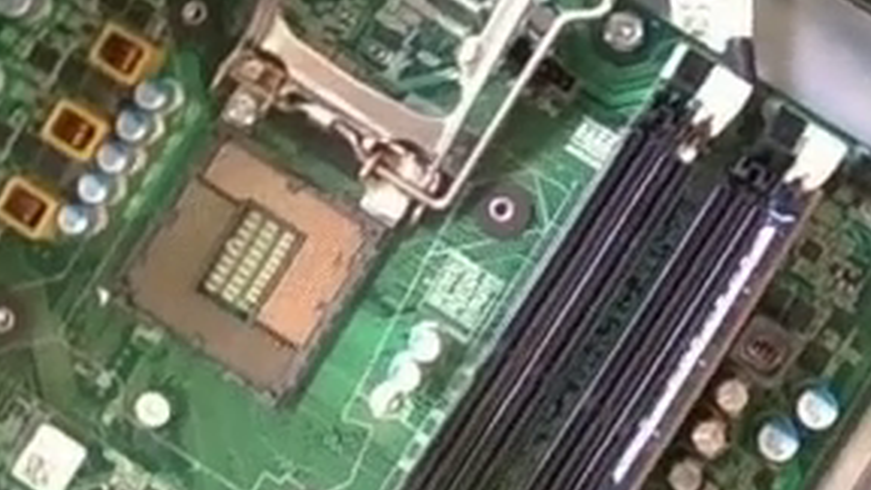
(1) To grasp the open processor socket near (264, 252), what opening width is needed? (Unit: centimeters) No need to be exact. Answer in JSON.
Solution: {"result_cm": 4}
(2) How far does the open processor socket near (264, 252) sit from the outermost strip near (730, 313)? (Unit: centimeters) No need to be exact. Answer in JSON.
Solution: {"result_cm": 10}
